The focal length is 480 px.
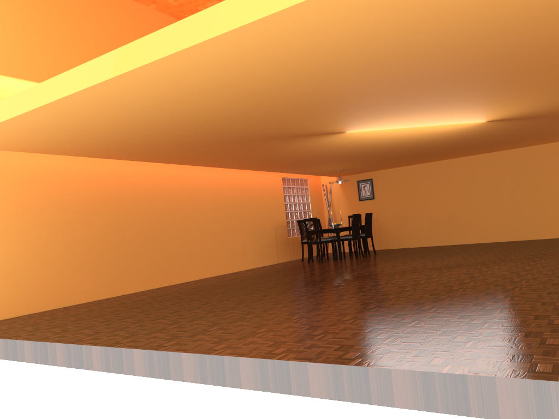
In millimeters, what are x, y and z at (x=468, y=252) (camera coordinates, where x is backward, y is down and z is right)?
(-7505, 673, 2933)

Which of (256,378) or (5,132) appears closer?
(256,378)

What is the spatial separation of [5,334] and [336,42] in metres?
3.55

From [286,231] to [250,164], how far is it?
260cm

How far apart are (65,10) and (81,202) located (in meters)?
2.43

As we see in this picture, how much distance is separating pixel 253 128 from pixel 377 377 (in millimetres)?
3339

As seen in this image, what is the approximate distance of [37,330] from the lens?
4.14 m

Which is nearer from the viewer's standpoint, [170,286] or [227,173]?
[170,286]

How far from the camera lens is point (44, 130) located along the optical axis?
4.21 m

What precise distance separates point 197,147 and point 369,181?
5717 millimetres

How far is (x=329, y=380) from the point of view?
2259 mm

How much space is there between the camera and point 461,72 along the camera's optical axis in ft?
12.3

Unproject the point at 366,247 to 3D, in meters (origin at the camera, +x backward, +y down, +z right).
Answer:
(-9.60, 0.75, 1.72)

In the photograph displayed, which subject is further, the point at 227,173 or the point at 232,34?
the point at 227,173

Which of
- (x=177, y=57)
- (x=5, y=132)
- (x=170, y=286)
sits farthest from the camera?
(x=170, y=286)

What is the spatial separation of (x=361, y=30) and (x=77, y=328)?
3.19 metres

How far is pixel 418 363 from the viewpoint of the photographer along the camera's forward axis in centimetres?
213

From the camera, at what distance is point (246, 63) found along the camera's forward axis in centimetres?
306

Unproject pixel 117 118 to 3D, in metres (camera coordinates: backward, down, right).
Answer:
(-4.05, -0.77, -1.36)

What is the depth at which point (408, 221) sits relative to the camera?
33.4ft

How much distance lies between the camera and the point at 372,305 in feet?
12.2

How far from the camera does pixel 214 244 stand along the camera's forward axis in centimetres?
798

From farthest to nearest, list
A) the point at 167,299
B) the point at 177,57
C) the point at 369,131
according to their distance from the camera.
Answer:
the point at 369,131 > the point at 167,299 > the point at 177,57
